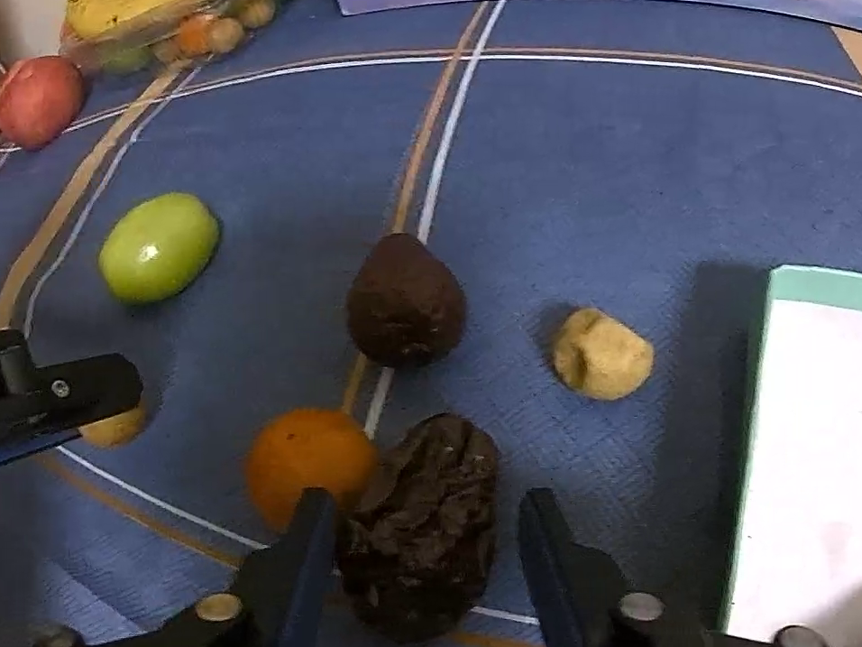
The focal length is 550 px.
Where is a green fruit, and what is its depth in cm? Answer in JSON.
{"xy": [161, 244], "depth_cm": 19.0}
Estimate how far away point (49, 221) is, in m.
0.273
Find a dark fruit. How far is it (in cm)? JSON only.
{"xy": [407, 300], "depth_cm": 14.8}
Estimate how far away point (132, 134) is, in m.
0.289
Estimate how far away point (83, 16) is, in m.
0.292
